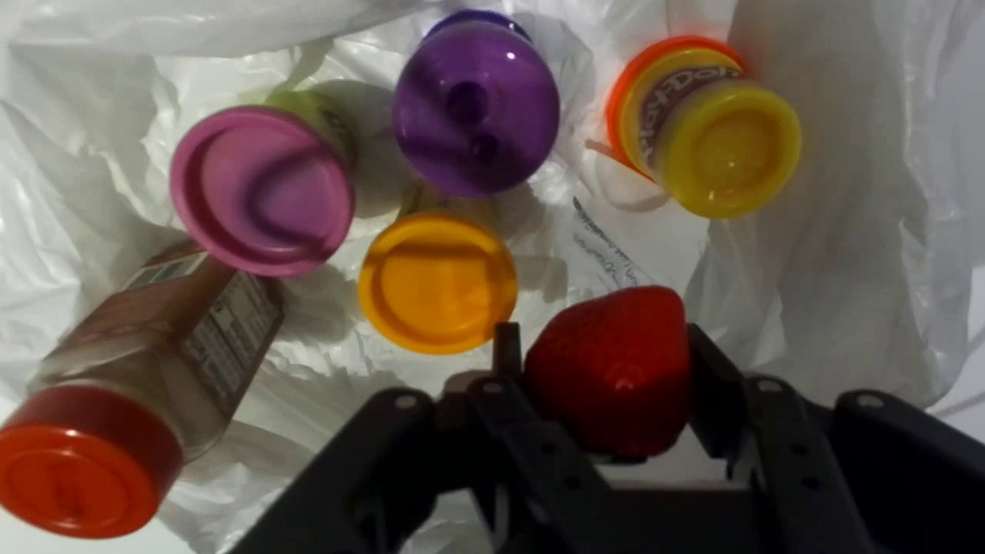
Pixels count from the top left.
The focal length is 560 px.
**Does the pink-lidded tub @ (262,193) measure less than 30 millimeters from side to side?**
No

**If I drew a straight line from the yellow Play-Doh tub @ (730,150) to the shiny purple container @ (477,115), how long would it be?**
Roughly 71 millimeters in a straight line.

